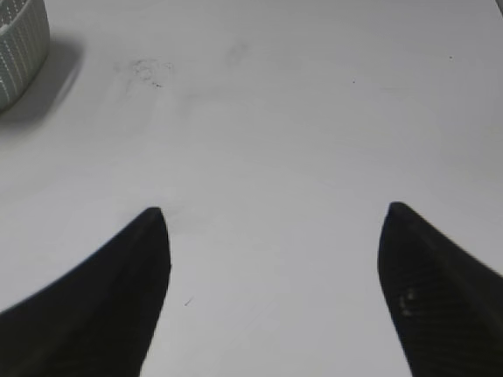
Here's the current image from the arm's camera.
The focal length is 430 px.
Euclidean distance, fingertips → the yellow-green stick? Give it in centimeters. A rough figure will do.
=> Not in this picture.
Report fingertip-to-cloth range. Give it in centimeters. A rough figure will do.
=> Not in view.
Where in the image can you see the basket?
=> 18,32
